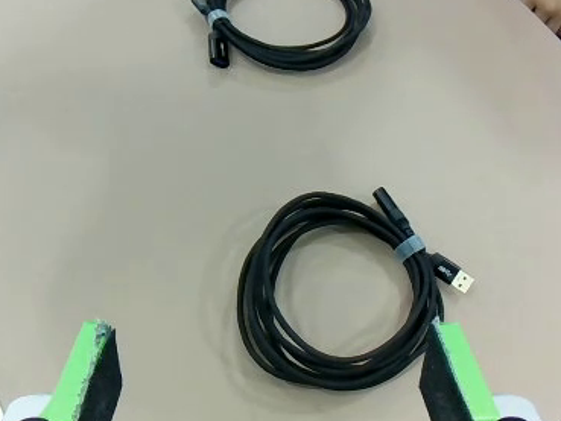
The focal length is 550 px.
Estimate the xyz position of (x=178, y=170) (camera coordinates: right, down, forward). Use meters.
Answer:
(-0.075, -0.029, 0.402)

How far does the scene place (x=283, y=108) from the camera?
436 millimetres

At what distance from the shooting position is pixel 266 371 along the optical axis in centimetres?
32.8

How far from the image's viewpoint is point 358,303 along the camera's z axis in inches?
14.38

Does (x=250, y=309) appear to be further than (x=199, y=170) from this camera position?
No

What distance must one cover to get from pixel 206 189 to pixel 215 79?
0.105 m

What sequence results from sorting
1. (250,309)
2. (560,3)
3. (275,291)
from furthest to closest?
(560,3) → (275,291) → (250,309)

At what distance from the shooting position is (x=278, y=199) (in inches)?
15.61

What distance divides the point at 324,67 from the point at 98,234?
0.235 meters

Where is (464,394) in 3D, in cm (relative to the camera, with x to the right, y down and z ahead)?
(3.8, 3.8, 10.4)

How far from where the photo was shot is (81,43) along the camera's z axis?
1.497 ft

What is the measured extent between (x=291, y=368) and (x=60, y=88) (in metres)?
0.297

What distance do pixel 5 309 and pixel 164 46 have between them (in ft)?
0.850

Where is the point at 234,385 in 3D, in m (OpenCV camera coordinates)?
(-0.028, 0.110, 0.333)

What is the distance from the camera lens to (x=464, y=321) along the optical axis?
365 mm

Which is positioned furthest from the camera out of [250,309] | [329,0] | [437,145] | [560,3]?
[560,3]

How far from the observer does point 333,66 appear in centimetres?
46.2

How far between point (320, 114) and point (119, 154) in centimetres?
16.2

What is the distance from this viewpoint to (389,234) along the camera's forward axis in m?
0.375

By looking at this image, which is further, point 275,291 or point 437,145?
point 437,145

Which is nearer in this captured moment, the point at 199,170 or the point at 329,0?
the point at 199,170

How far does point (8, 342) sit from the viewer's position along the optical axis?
1.082 ft

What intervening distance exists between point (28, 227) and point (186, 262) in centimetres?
12.1
